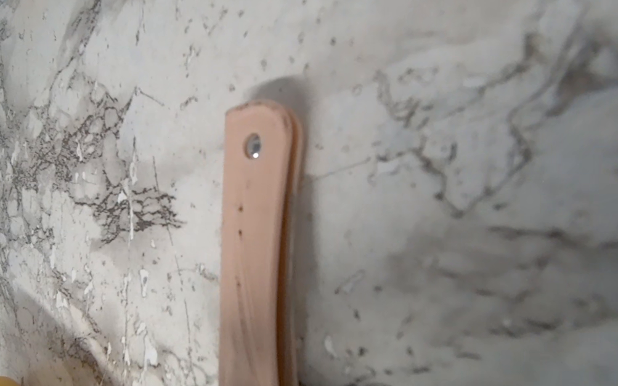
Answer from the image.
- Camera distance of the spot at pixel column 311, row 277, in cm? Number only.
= 10.2
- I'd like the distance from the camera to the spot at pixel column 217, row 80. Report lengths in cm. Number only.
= 12.5
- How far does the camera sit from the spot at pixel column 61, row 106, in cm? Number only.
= 20.0
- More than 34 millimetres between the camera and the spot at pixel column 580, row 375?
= yes
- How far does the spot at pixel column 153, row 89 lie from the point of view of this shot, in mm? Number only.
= 146
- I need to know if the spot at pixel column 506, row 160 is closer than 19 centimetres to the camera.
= yes
